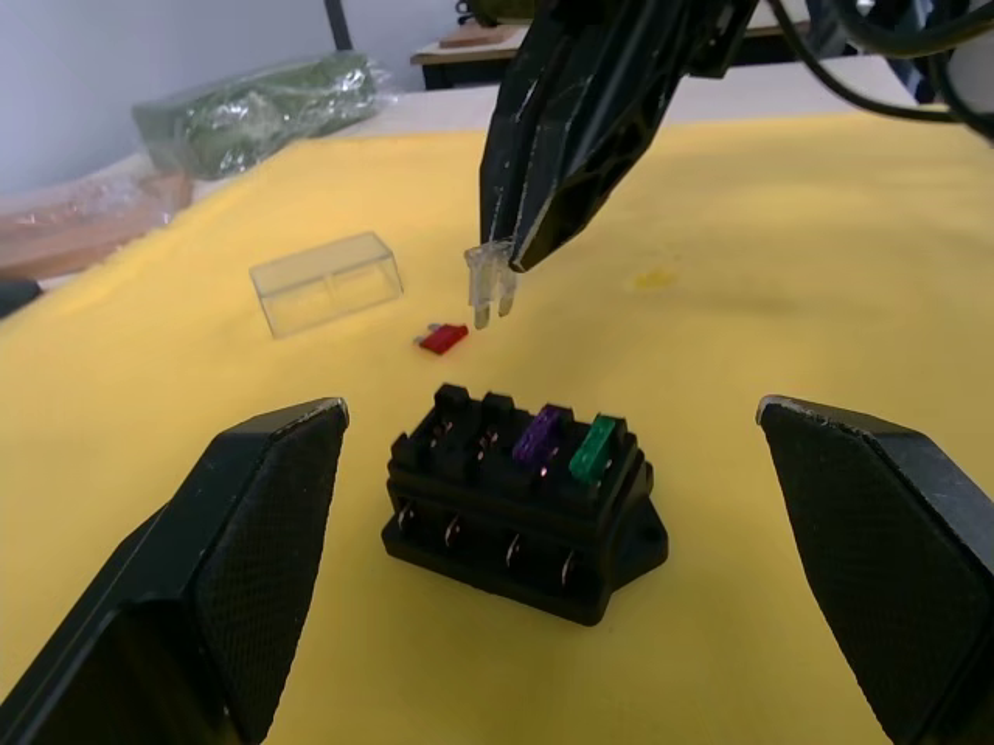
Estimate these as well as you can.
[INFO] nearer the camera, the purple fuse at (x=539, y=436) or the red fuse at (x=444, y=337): purple fuse
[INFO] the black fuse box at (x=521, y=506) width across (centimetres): 5.0
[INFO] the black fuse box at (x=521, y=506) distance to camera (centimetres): 14.8
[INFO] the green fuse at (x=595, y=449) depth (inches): 5.9
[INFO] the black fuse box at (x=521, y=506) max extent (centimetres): 7.5
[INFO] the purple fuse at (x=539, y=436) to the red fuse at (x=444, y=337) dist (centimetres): 11.5
